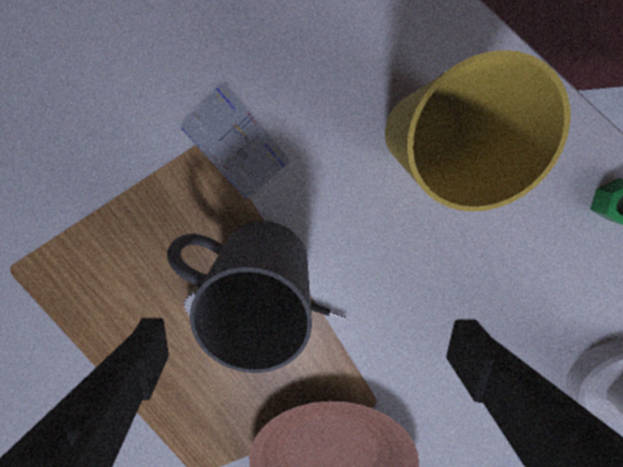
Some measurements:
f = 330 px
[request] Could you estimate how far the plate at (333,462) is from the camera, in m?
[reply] The depth is 0.411 m.
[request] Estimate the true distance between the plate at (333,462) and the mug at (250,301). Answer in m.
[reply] The distance is about 0.245 m.
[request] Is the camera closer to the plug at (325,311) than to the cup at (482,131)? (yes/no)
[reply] No.
